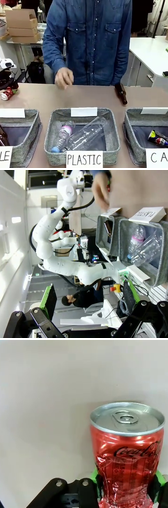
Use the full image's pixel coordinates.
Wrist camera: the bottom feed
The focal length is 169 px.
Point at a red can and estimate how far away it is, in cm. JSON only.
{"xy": [126, 458], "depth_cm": 11.1}
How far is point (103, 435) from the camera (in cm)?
11.1
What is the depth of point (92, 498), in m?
0.093
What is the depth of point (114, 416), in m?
0.122
